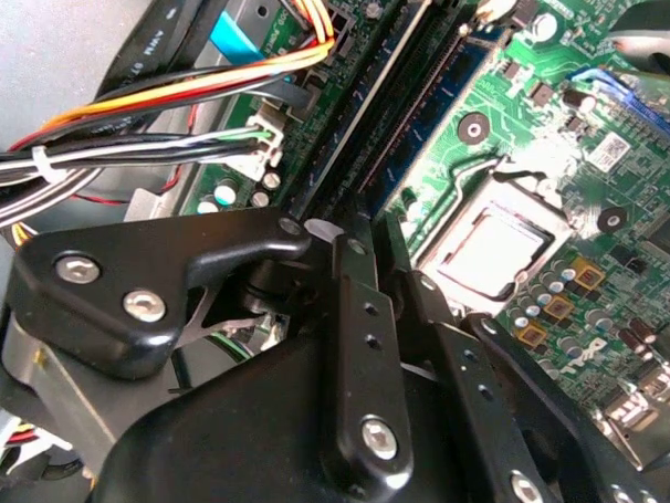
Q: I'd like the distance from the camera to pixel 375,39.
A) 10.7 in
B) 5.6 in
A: B
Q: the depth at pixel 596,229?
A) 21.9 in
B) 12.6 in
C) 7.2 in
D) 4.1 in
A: C
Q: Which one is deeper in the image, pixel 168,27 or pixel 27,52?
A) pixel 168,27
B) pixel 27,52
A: B
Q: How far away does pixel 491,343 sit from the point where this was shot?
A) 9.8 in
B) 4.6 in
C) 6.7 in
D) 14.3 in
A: B
